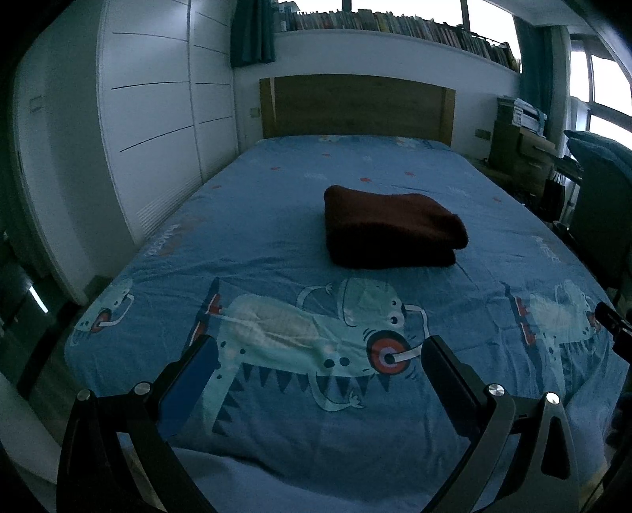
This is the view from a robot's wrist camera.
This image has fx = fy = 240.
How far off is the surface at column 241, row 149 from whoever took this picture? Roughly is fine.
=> 187 centimetres
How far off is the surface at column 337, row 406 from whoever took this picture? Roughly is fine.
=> 20 centimetres
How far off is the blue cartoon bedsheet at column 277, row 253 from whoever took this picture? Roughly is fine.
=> 39 centimetres
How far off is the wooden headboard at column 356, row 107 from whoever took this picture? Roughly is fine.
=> 155 centimetres
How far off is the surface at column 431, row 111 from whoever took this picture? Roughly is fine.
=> 146 centimetres
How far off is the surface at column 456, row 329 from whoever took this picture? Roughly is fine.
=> 27 centimetres
